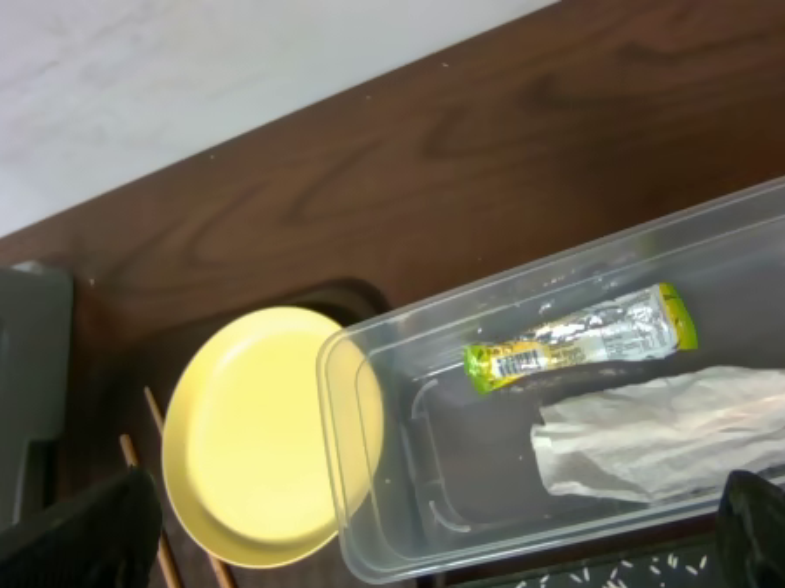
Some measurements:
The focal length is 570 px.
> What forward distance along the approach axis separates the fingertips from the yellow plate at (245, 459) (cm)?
~27.3 cm.
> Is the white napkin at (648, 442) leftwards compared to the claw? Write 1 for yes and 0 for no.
0
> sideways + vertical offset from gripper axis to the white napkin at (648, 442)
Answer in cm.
Right by 12.2 cm / down by 12.9 cm.
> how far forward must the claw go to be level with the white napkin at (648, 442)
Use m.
~0.189 m.
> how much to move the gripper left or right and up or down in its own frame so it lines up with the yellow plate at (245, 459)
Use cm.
Left by 14.4 cm / down by 21.1 cm.
